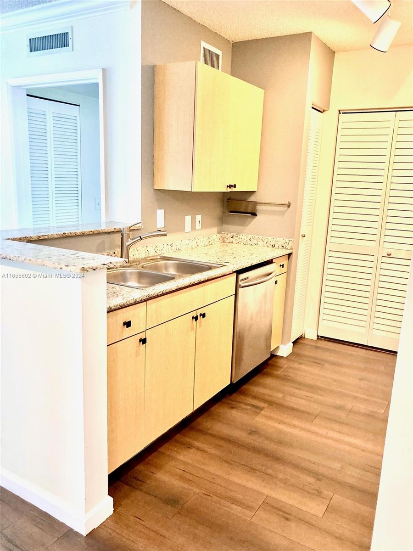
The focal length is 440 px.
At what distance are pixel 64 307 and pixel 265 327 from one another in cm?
199

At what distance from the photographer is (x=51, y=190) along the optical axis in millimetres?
4410

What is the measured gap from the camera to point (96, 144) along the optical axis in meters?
4.86

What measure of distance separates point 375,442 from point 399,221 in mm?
1985

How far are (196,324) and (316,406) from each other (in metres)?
1.12

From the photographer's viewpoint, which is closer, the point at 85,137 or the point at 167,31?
the point at 167,31

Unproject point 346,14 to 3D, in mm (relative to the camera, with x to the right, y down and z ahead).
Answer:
(924, -1722, 2896)

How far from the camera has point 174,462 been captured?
7.62 feet

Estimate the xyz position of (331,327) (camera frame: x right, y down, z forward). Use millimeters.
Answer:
(1205, 504, 4238)

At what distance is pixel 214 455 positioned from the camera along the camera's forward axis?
94.3 inches

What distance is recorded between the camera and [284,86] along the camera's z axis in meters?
3.49

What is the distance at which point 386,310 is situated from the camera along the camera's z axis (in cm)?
394

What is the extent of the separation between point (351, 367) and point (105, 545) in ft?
8.28

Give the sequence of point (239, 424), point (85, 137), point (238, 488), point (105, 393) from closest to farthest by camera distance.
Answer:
1. point (105, 393)
2. point (238, 488)
3. point (239, 424)
4. point (85, 137)

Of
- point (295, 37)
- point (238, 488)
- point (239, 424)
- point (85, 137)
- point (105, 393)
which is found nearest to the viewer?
point (105, 393)

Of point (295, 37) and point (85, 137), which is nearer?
point (295, 37)

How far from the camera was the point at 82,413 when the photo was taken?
172 cm

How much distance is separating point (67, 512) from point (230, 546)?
0.70m

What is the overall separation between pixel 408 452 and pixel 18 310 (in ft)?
5.01

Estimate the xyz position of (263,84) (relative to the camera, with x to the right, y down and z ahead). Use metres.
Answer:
(0.47, -1.56, 3.59)

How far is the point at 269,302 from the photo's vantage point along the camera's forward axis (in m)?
3.38

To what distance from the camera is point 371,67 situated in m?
3.67
